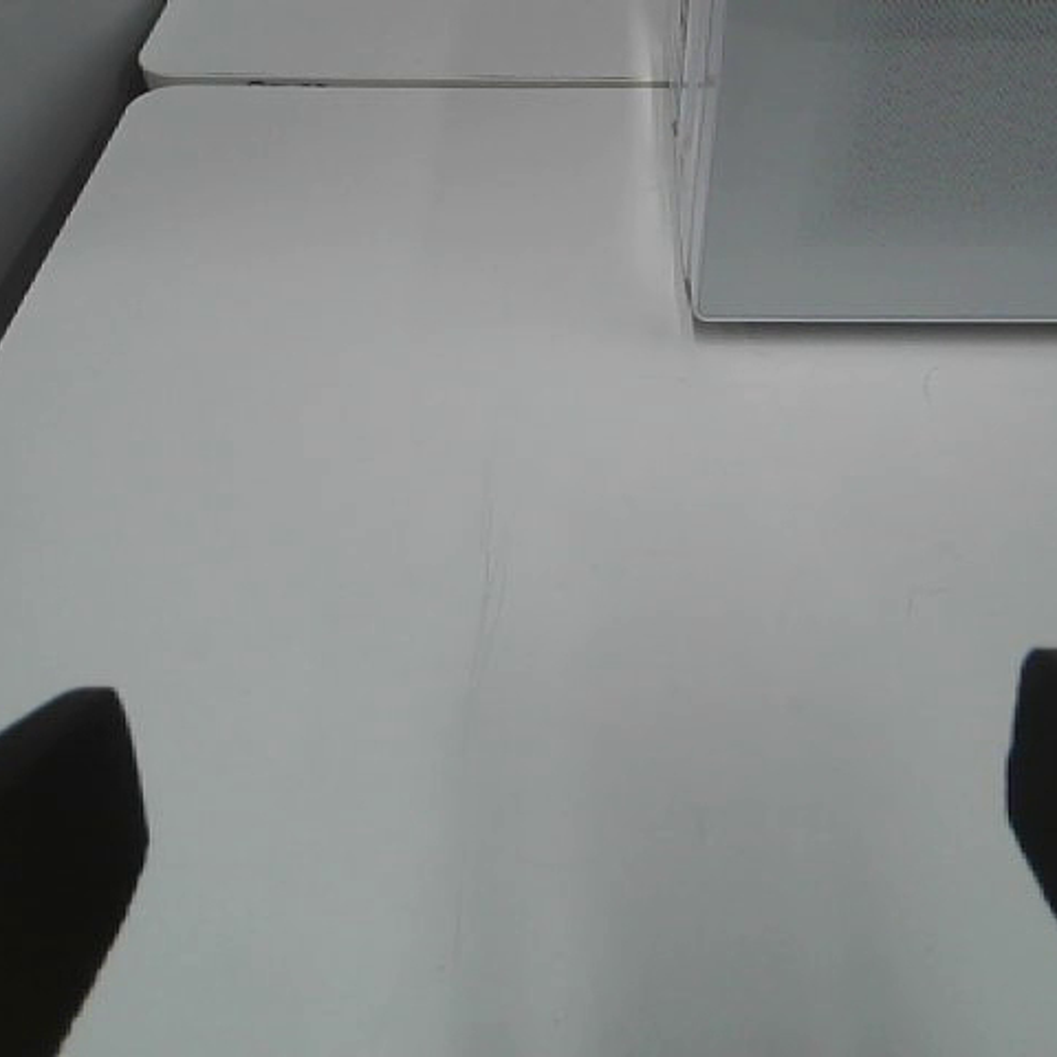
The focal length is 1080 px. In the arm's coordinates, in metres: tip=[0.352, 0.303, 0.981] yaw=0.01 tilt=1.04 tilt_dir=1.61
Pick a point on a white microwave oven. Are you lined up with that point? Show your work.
White microwave oven: pixel (983, 155)
Where the gripper would land if lowered straight down: below the picture
Error right in the picture ≈ 0.166 m
Error up in the picture ≈ 0.341 m
Picture right, in the arm's axes = (cos(yaw), sin(yaw)) = (cos(0.01), sin(0.01)) = (1.000, 0.010)
Picture up, in the arm's axes = (-sin(yaw), cos(yaw)) = (-0.010, 1.000)
Move = error right · picture right + error up · picture up = 0.166 · (1.000, 0.010) + 0.341 · (-0.010, 1.000) = (0.163, 0.343) m
Target = tip + move = (0.352, 0.303) + (0.163, 0.343) = (0.515, 0.646) m
Length of the move = √(0.163² + 0.343²) = 0.380 m
Lined up (within 0.02 m)? 0.380 ≥ 0.02, so no
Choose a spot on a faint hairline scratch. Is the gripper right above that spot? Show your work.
Faint hairline scratch: pixel (487, 573)
Where the gripper would land if lowered straight down: below the picture
Error right in the picture ≈ -0.043 m
Error up in the picture ≈ 0.202 m
Picture right, in the arm's axes = (cos(yaw), sin(yaw)) = (cos(0.01), sin(0.01)) = (1.000, 0.010)
Picture up, in the arm's axes = (-sin(yaw), cos(yaw)) = (-0.010, 1.000)
Move = error right · picture right + error up · picture up = -0.043 · (1.000, 0.010) + 0.202 · (-0.010, 1.000) = (-0.045, 0.202) m
Target = tip + move = (0.352, 0.303) + (-0.045, 0.202) = (0.307, 0.505) m
Length of the move = √((-0.045)² + 0.202²) = 0.207 m
Lined up (within 0.02 m)? 0.207 ≥ 0.02, so no
